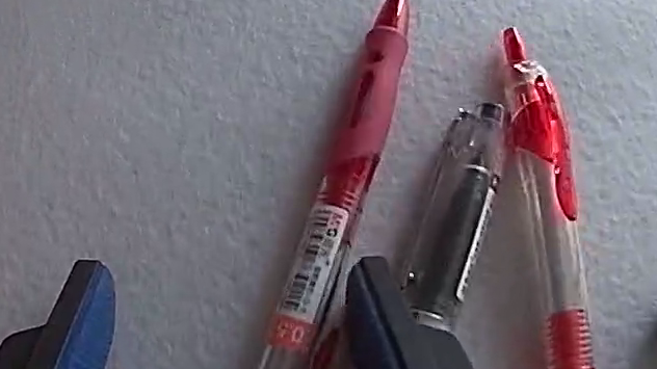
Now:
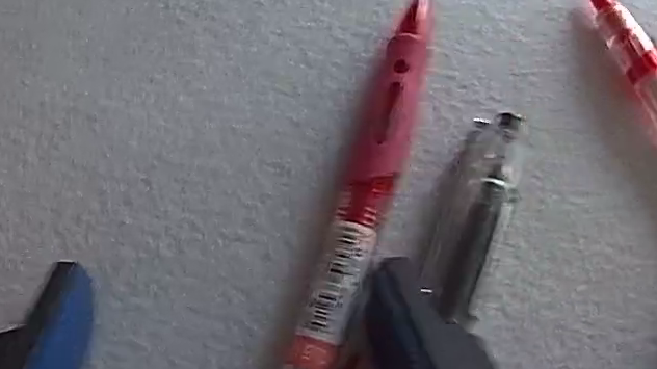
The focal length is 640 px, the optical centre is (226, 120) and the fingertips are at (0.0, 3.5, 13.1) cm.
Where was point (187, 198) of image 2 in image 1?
[174, 186]
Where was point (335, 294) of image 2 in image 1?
[311, 274]
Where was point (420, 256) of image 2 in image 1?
[403, 241]
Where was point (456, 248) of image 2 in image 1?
[440, 232]
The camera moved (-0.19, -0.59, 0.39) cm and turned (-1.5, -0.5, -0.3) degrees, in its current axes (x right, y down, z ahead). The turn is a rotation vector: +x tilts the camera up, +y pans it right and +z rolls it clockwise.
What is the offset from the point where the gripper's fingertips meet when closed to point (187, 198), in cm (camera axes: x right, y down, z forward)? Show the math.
Same point in image 1: (174, 186)
Lens distortion: small
Without the rotation = (174, 186) rotated by (1.5, 0.5, 0.3) degrees = (179, 169)
Shift in y = 169 − 198 = -29 px
Pixels from centre = 169 − 120 = 49 px
Depth = (focal length × move down − pixels from centre × move ahead) / shift = (640 × (-0.59) − 49 × 0.39) / (-29) = (-377.6 − 19.11) / (-29) = -396.71 / (-29) = 13.7 cm
Right of the camera = (x − centre x) × depth / focal length = (187 − 226) × 13.7 / 640 = -0.8 cm
Down from the camera = (y − centre y) × depth / focal length = (198 − 120) × 13.7 / 640 = 1.7 cm
From the fingertips = (right, down, depth) − fingertips = (-0.8, 1.7, 13.7) − (0.0, 3.5, 13.1) = (-0.8, -1.8, 0.6) cm
Would the fingertips close on that exact spot? maybe
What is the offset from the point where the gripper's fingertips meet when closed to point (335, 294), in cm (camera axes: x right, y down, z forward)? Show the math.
Same point in image 1: (311, 274)
Lens distortion: small
Without the rotation = (311, 274) rotated by (1.5, 0.5, 0.3) degrees = (315, 257)
Shift in y = 257 − 294 = -37 px
Pixels from centre = 257 − 120 = 137 px
Depth = (focal length × move down − pixels from centre × move ahead) / shift = (640 × (-0.59) − 137 × 0.39) / (-37) = (-377.6 − 53.43) / (-37) = -431.03 / (-37) = 11.6 cm
Right of the camera = (x − centre x) × depth / focal length = (335 − 226) × 11.6 / 640 = 2.0 cm
Down from the camera = (y − centre y) × depth / focal length = (294 − 120) × 11.6 / 640 = 3.2 cm
From the fingertips = (right, down, depth) − fingertips = (2.0, 3.2, 11.6) − (0.0, 3.5, 13.1) = (2.0, -0.3, -1.5) cm
Would the fingertips close on that exact spot? maybe
